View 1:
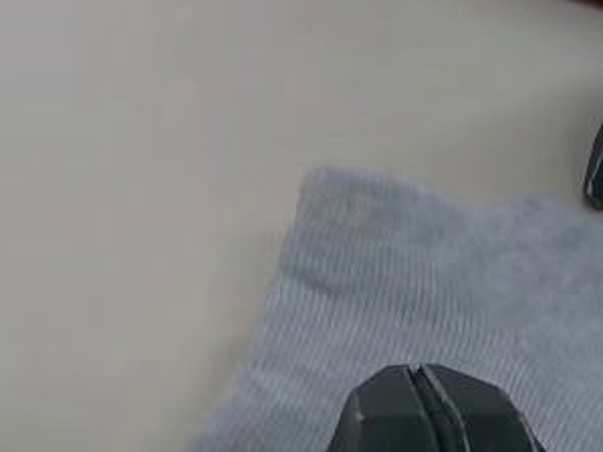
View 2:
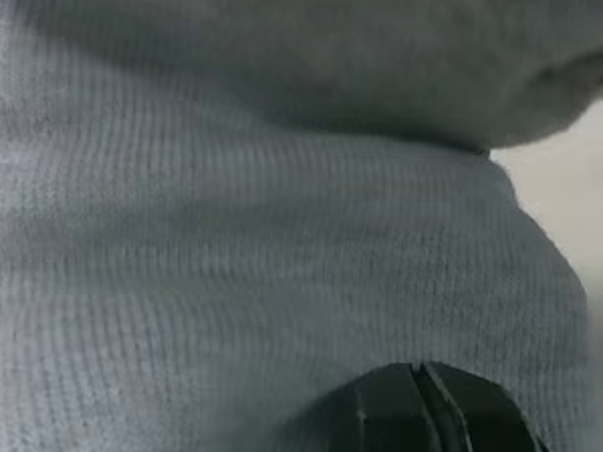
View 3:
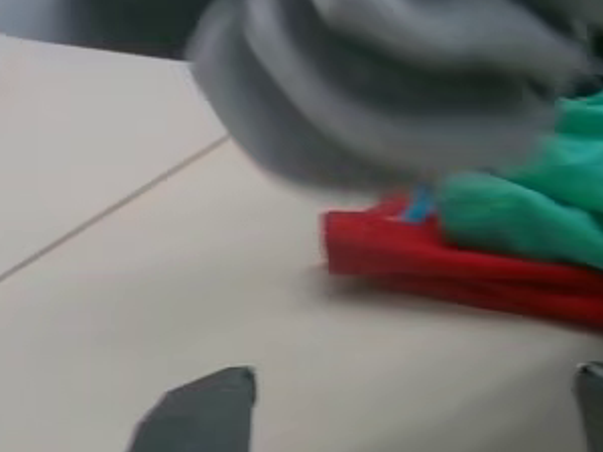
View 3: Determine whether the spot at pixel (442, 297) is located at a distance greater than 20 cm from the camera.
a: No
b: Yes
b

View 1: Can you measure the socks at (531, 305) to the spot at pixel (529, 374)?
1.7 cm.

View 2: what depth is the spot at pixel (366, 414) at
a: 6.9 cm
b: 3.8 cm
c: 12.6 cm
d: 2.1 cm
a

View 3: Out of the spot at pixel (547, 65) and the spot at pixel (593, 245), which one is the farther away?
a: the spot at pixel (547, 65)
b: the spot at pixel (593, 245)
b

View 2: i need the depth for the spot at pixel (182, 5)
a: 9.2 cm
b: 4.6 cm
a

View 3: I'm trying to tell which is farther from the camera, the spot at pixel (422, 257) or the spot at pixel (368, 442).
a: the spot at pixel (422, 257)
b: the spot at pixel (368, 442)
a

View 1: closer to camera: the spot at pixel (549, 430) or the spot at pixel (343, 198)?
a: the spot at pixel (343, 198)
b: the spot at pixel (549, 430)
b

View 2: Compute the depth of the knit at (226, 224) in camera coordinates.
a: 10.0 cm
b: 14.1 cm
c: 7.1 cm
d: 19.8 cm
a

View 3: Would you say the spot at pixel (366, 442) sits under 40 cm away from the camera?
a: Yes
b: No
a

